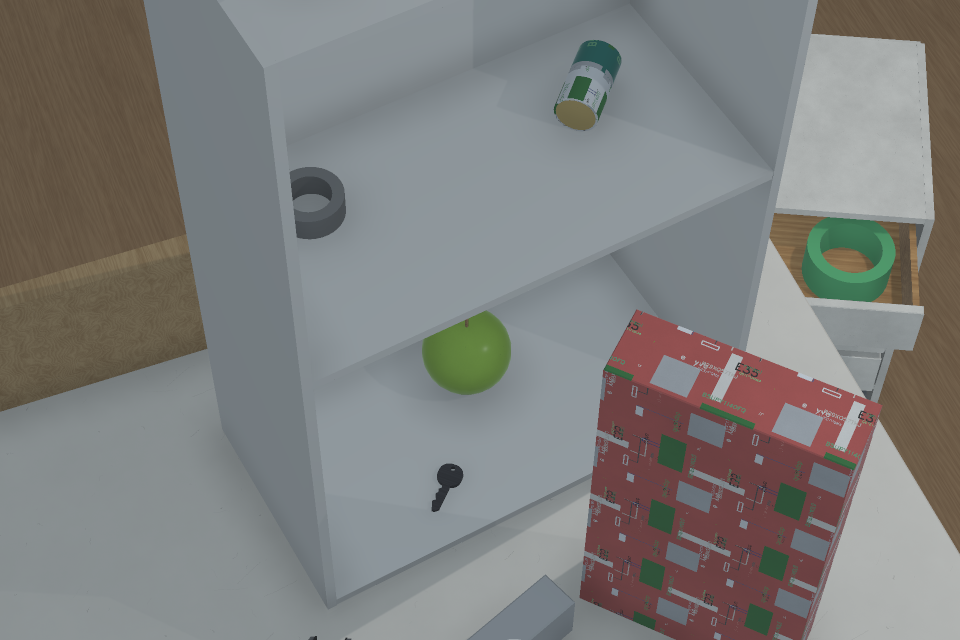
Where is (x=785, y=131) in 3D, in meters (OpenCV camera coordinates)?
(0.211, -0.130, 1.354)

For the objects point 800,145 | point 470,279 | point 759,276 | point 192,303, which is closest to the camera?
point 470,279

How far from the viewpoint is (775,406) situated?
1.262 meters

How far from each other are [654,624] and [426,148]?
1.356 feet

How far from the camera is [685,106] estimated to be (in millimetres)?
1423

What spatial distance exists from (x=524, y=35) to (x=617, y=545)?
383 millimetres

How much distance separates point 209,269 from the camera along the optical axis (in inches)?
54.75

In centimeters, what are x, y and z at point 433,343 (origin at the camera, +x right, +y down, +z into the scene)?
(-3.8, 1.9, 159.8)

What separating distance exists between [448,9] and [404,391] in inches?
15.08

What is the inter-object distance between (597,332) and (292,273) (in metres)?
0.543

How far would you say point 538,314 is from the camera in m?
1.687

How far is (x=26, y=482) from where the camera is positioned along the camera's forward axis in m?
1.594

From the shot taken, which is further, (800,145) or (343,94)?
(800,145)

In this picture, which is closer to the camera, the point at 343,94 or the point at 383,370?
the point at 343,94

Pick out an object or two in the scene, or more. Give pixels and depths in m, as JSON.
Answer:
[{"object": "battery", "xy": [587, 85], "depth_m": 1.390}, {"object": "key", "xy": [446, 483], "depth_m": 1.583}]

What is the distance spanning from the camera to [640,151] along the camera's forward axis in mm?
1398

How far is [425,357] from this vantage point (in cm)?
160.8

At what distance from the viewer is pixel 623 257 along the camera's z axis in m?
1.701
